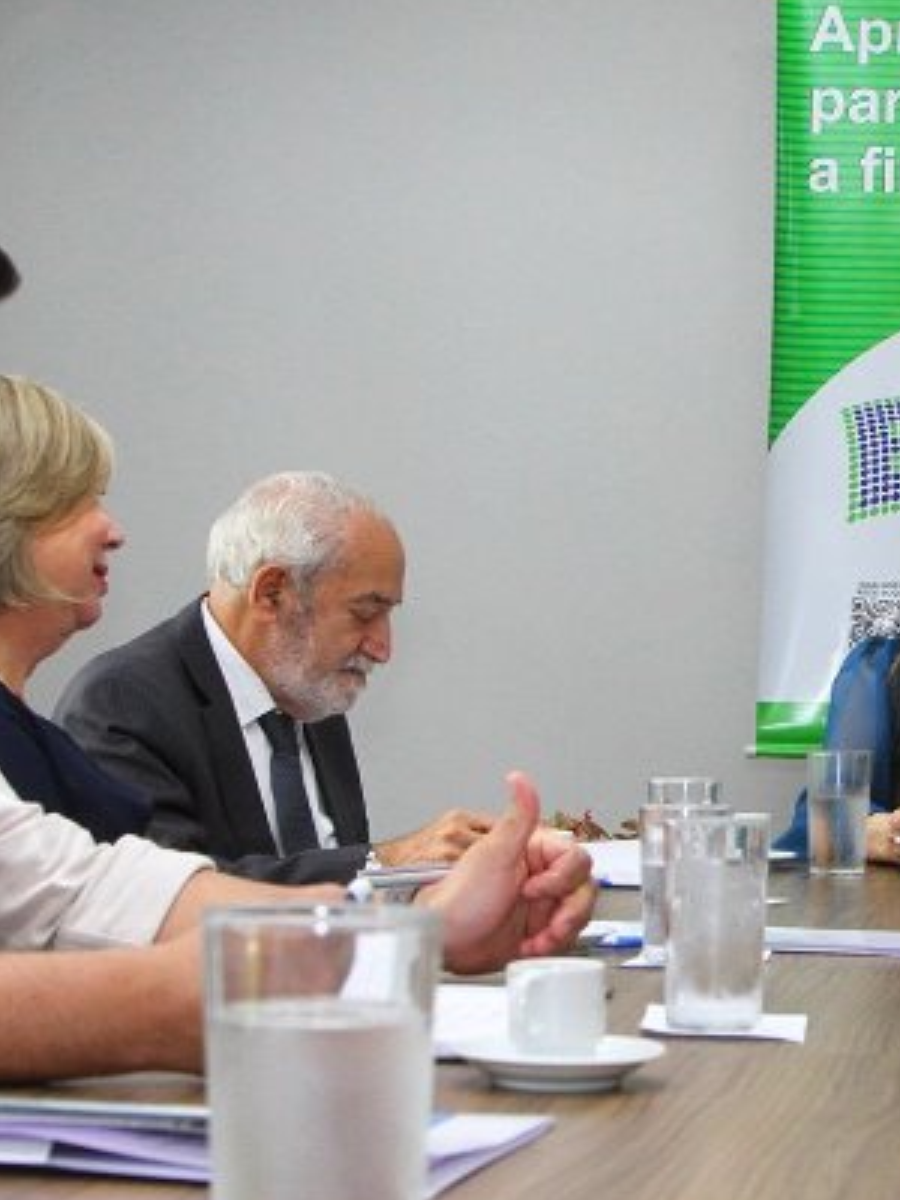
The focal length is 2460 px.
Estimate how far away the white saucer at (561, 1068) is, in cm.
152.1
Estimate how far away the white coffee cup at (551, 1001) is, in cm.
158.0
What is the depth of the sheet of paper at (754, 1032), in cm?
181.2
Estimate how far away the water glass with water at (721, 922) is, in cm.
181.4
